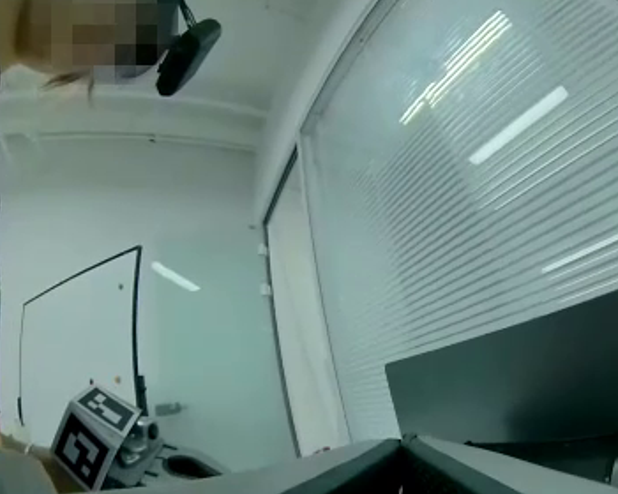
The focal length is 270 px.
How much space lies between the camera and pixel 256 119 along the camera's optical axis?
2.67 m

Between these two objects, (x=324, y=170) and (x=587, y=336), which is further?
(x=324, y=170)

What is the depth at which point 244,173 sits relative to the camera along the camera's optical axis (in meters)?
2.56

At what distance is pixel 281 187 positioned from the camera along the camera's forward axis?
192.9cm

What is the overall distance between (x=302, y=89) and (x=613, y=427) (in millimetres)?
1985

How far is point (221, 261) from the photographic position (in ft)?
6.81

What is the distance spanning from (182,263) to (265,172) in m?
0.91

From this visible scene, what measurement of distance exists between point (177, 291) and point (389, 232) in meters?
1.68

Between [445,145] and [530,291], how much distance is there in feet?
1.29

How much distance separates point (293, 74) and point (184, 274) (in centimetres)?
159.7

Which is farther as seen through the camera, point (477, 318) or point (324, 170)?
point (324, 170)

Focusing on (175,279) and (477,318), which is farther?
(175,279)

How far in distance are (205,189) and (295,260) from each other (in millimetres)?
1263

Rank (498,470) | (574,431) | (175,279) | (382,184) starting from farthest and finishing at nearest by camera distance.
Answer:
1. (175,279)
2. (382,184)
3. (574,431)
4. (498,470)

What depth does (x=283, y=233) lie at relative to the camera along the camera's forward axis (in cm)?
185.8

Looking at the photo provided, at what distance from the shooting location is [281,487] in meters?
0.06

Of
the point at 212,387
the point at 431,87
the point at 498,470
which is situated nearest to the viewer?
the point at 498,470

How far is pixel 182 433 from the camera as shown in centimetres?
145.8

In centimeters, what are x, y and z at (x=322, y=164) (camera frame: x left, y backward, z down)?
(-4.9, -124.4, -37.1)

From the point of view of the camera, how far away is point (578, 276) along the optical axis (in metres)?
0.26

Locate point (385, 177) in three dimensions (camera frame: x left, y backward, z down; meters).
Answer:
(-0.216, -0.776, -0.212)

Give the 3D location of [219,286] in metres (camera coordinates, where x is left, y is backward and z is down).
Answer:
(0.644, -1.978, 0.267)

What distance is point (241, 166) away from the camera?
2.59 meters
